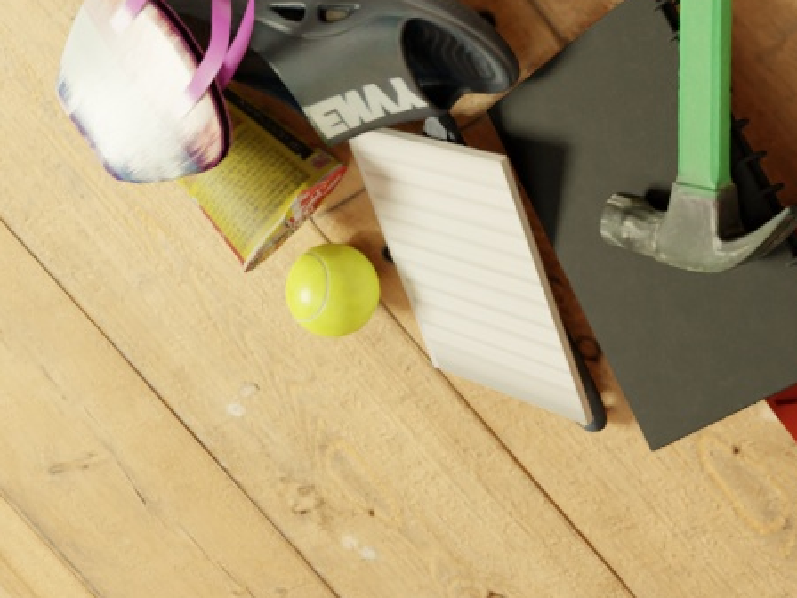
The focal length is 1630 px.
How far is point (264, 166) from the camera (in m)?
1.056
